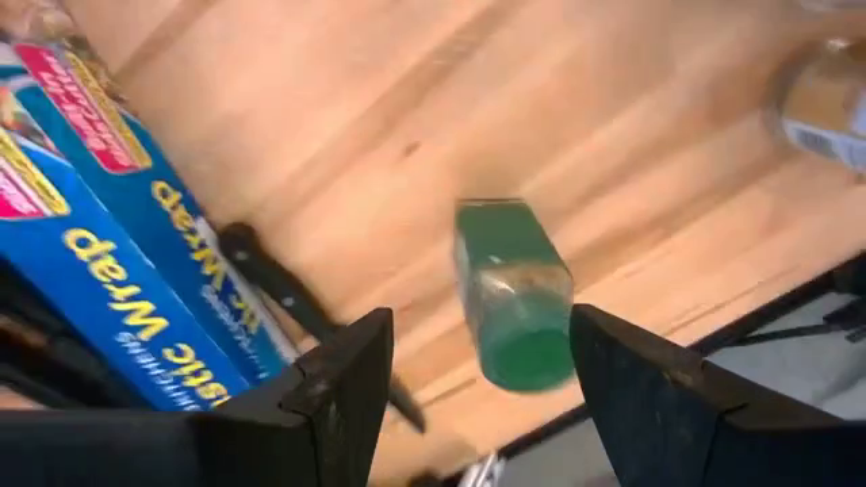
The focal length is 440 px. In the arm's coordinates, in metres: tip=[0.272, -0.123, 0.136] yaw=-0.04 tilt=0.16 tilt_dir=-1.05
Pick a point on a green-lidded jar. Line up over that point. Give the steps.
Green-lidded jar: at (512, 295)
Where the gripper would land: (431, 156)
Error right in the image ≈ 0.025 m
Error up in the image ≈ -0.034 m
Image right, in the arm's axes = (cos(yaw), sin(yaw)) = (cos(-0.04), sin(-0.04)) = (0.999, -0.040)
Image up, in the arm's axes = (-sin(yaw), cos(yaw)) = (0.040, 0.999)
Move = error right × image right + error up × image up = 0.025 × (0.999, -0.040) + (-0.034) × (0.040, 0.999) = (0.024, -0.035) m
New position = tip + move = (0.272, -0.123) + (0.024, -0.035) = (0.296, -0.158) m
Distance to move = √(0.024² + (-0.035)²) = 0.042 m
Already lined up (within 0.02 m)? 0.042 ≥ 0.02, so no
